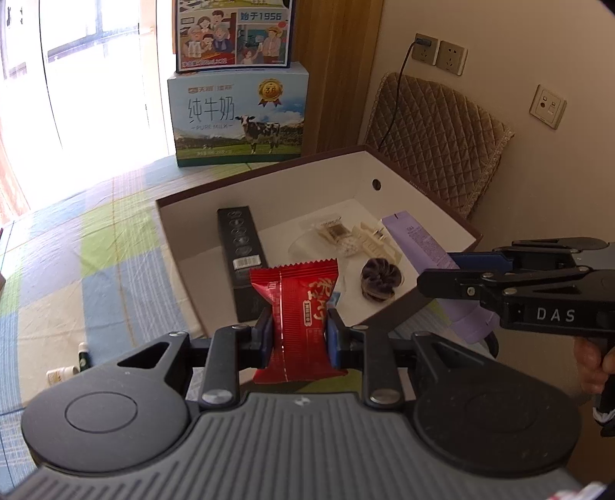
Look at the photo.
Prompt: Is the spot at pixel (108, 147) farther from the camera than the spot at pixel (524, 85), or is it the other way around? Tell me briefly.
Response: Farther: the spot at pixel (108, 147)

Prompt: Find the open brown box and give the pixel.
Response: (400, 181)

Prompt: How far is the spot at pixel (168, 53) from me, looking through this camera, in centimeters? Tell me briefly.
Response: About 117.5 cm.

